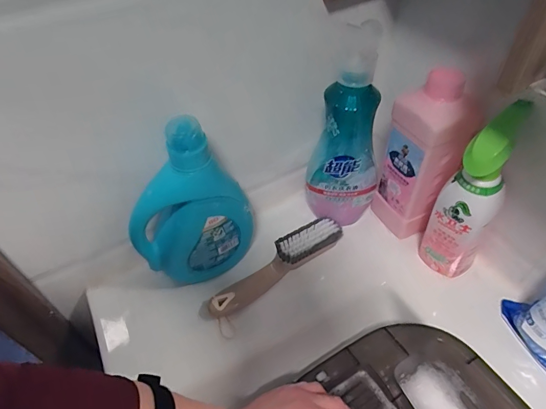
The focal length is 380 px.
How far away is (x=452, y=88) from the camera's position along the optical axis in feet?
1.390

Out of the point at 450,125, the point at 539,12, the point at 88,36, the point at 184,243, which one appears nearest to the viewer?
the point at 539,12

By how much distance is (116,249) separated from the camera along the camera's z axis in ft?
1.693

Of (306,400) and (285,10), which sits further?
(285,10)

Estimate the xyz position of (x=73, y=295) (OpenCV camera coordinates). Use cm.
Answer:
(-28.6, 13.1, 54.8)

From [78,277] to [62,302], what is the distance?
5.9 cm

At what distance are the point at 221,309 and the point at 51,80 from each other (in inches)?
13.03

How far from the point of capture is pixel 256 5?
0.447m

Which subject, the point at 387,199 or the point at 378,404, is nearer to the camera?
the point at 378,404

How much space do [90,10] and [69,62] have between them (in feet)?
0.289

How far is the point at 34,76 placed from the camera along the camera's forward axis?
0.410m

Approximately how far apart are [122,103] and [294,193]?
0.293 metres

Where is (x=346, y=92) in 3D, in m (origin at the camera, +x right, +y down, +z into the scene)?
(0.085, -0.130, 0.442)

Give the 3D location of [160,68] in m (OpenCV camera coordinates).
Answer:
(-0.151, -0.183, 0.512)

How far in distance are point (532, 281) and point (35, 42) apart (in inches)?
24.14

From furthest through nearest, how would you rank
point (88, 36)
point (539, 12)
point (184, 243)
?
1. point (184, 243)
2. point (88, 36)
3. point (539, 12)

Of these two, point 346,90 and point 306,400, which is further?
point 346,90

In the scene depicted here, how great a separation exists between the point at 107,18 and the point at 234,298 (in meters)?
0.356

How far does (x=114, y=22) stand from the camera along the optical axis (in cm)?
38.1

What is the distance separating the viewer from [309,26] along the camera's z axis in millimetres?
519

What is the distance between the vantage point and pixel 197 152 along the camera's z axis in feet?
1.294

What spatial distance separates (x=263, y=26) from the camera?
1.619 ft

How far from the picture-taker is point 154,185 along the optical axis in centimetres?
41.9
